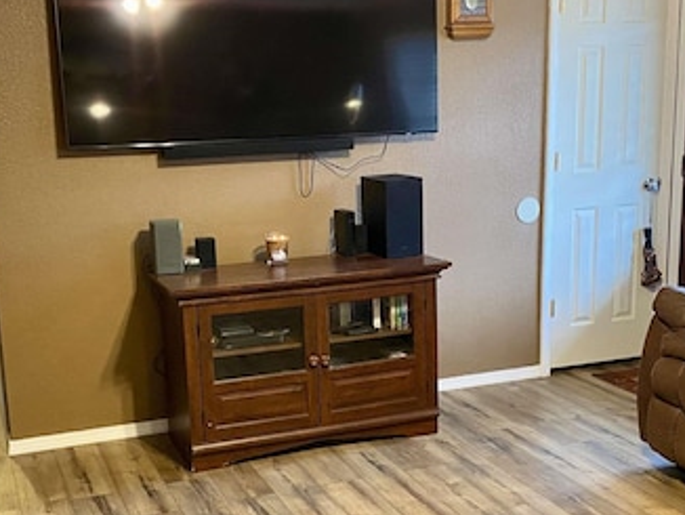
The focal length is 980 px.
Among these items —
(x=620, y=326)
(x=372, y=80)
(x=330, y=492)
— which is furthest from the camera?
(x=620, y=326)

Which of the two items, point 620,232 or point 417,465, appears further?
point 620,232

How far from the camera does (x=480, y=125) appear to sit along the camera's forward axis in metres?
4.77

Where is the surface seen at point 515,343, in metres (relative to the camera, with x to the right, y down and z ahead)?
(0.88, 0.44, 5.03)

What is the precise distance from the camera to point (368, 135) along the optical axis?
4.49m

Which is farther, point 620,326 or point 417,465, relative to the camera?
point 620,326

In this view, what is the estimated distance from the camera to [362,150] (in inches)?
180

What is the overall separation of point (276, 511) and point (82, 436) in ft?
3.91

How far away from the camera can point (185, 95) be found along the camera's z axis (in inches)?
162

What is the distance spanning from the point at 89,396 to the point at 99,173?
0.97 m

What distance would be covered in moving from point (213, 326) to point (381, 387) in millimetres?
786

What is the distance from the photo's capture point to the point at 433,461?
13.0 ft

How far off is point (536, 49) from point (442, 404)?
1767mm

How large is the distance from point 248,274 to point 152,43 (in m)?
1.02

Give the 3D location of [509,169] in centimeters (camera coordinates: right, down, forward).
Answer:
(81, -43, 486)

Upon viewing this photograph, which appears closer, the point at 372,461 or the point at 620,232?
the point at 372,461

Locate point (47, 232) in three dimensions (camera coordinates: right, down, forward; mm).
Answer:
(-1239, -104, 4094)

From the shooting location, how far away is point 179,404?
159 inches

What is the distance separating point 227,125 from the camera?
4211mm

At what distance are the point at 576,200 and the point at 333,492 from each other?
2.19 metres

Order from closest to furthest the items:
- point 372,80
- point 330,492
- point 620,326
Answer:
point 330,492, point 372,80, point 620,326

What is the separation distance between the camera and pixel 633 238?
5.21 m

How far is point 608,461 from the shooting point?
12.9ft
